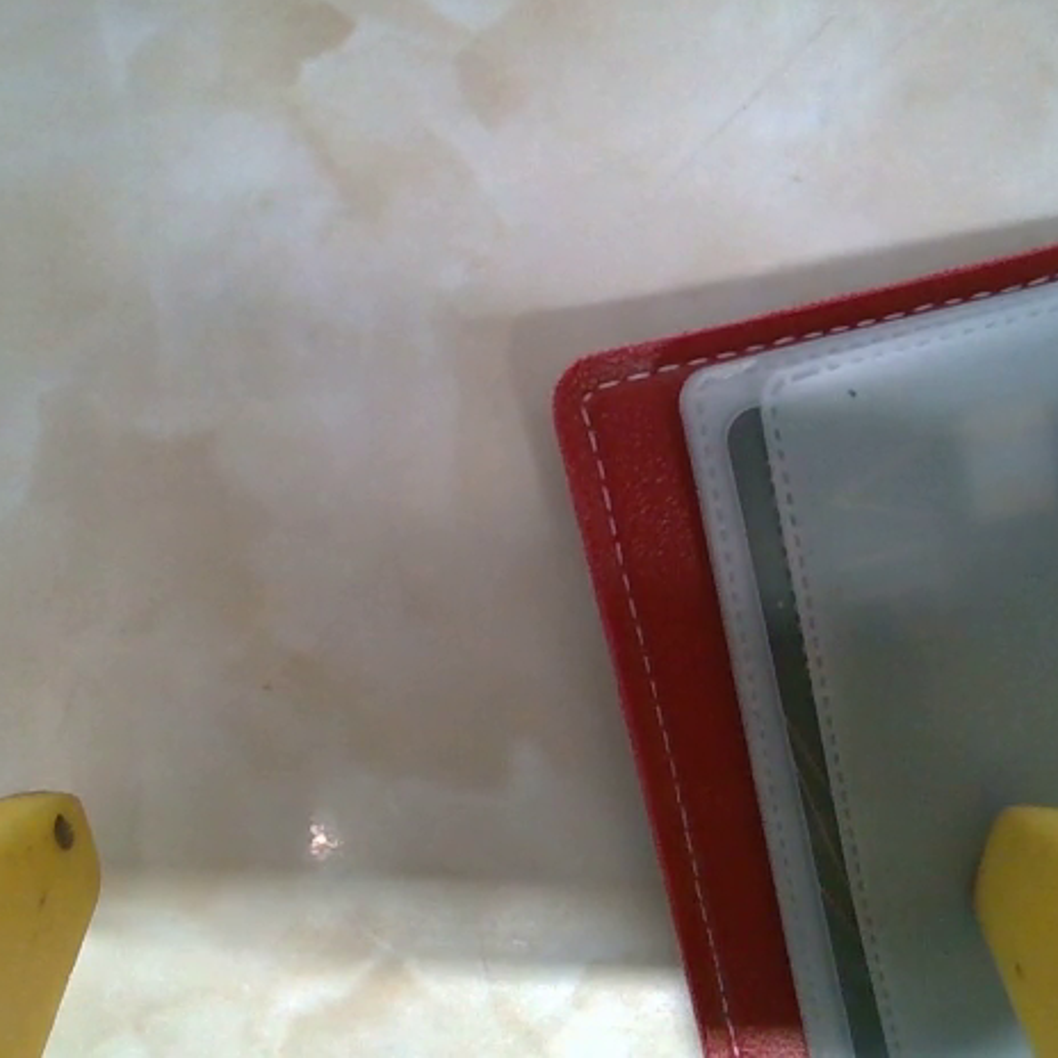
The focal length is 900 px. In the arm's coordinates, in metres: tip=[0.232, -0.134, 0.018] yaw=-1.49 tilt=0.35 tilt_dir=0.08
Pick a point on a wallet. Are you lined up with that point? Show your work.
Wallet: pixel (929, 539)
Going straight down, the gripper lands at: (539, 807)
Gap right in the picture ≈ 0.038 m
Gap up in the picture ≈ 0.033 m
Picture right, in the arm's axes = (cos(yaw), sin(yaw)) = (cos(-1.49), sin(-1.49)) = (0.081, -0.997)
Picture up, in the arm's axes = (-sin(yaw), cos(yaw)) = (0.997, 0.081)
Move = gap right × picture right + gap up × picture up = 0.038 × (0.081, -0.997) + 0.033 × (0.997, 0.081) = (0.036, -0.035) m
Target = tip + move = (0.232, -0.134) + (0.036, -0.035) = (0.268, -0.169) m
Length of the move = √(0.036² + (-0.035)²) = 0.050 m
Lined up (within 0.02 m)? 0.050 ≥ 0.02, so no
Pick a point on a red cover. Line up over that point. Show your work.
Red cover: pixel (616, 407)
Going straight down, the gripper lands at: (539, 807)
Gap right in the picture ≈ 0.008 m
Gap up in the picture ≈ 0.046 m
Picture right, in the arm's axes = (cos(yaw), sin(yaw)) = (cos(-1.49), sin(-1.49)) = (0.081, -0.997)
Picture up, in the arm's axes = (-sin(yaw), cos(yaw)) = (0.997, 0.081)
Move = gap right × picture right + gap up × picture up = 0.008 × (0.081, -0.997) + 0.046 × (0.997, 0.081) = (0.047, -0.004) m
Target = tip + move = (0.232, -0.134) + (0.047, -0.004) = (0.279, -0.138) m
Length of the move = √(0.047² + (-0.004)²) = 0.047 m
Lined up already (within 0.02 m)? 0.047 ≥ 0.02, so no
